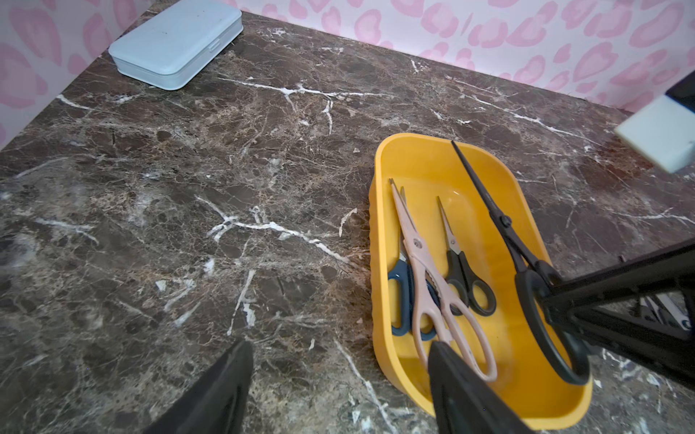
How far into the scene is point [205, 28], counting from the camera?
1. 4.7 centimeters
2. 9.2 centimeters
3. 18.1 centimeters
4. 35.4 centimeters
-> 4
How far into the scene is point [169, 247], counting from the camera?
1. 22.7 centimeters
2. 11.2 centimeters
-> 1
How far into the scene is point [251, 254], counting from the camera?
1. 47.8 centimeters
2. 23.9 centimeters
3. 11.9 centimeters
-> 2
How far into the scene is point [111, 29], counting from the camera?
1. 62.8 centimeters
2. 39.0 centimeters
-> 2
How far into the scene is point [87, 26], counting from the camera?
1. 35.4 centimeters
2. 55.8 centimeters
3. 88.1 centimeters
-> 1
How far into the scene is point [183, 321], counting from the camera?
1. 20.2 centimeters
2. 58.8 centimeters
3. 100.4 centimeters
4. 34.5 centimeters
-> 1
